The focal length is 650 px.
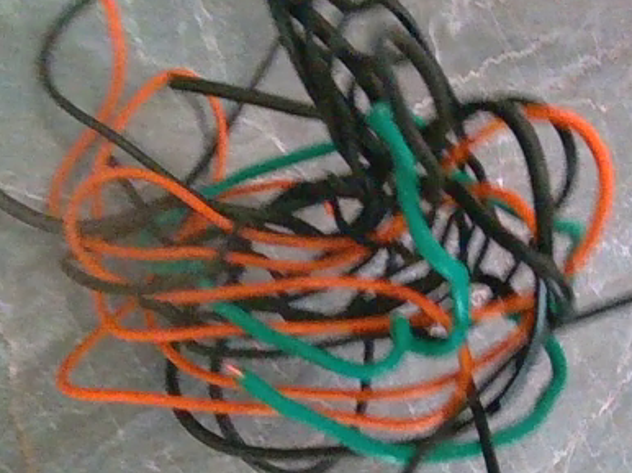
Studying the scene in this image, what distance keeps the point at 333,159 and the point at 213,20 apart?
42mm

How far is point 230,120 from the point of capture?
151 millimetres

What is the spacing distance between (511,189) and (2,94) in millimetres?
138

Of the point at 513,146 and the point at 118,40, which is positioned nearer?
the point at 118,40

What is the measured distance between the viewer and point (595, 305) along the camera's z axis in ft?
0.699

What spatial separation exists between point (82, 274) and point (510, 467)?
13.6 centimetres

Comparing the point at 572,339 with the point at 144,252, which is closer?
the point at 144,252

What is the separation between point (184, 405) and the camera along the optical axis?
0.127 metres

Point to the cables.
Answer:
(344, 287)

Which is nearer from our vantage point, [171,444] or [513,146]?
[171,444]

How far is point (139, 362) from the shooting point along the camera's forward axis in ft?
0.449

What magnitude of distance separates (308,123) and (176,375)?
0.223 ft

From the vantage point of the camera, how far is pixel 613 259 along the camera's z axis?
22.0cm

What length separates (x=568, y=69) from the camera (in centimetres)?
21.3

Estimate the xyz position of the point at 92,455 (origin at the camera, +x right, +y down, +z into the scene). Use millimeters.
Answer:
(-45, 45, 131)

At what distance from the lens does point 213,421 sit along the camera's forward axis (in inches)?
5.64

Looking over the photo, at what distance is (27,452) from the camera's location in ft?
0.410

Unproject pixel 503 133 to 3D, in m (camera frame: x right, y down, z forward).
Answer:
(0.057, -0.031, 0.195)
